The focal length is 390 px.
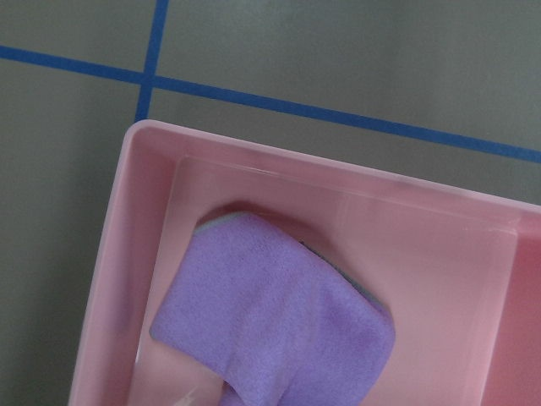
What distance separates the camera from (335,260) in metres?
0.336

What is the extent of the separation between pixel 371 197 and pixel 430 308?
10.9 centimetres

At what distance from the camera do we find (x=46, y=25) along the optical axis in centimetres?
32.7

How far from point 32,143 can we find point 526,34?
43.6cm

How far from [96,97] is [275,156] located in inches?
7.36

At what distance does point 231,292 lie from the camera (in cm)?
30.9

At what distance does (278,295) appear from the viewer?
29.6 centimetres

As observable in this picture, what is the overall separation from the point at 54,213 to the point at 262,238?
0.179 m

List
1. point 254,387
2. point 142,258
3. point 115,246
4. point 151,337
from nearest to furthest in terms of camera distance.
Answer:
1. point 115,246
2. point 254,387
3. point 142,258
4. point 151,337

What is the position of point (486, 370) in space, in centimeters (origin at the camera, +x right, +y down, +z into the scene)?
(18.8, 14.8, 34.1)

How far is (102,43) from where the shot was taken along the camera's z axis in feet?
1.080

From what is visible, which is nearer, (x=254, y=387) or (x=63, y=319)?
(x=254, y=387)

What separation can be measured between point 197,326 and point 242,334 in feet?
0.130

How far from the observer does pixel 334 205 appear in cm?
33.5

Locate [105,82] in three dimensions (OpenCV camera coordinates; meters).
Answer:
(-0.140, -0.101, 0.330)

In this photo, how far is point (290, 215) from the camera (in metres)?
0.334

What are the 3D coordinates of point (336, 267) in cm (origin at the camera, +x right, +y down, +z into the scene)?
(5.5, 5.6, 33.3)

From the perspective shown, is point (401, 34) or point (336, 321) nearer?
point (336, 321)

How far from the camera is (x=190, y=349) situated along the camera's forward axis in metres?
0.308

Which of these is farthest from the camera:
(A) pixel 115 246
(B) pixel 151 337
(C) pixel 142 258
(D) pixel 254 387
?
(B) pixel 151 337

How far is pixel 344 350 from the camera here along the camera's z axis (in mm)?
315

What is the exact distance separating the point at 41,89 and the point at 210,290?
0.220m

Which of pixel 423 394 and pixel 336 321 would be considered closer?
pixel 336 321
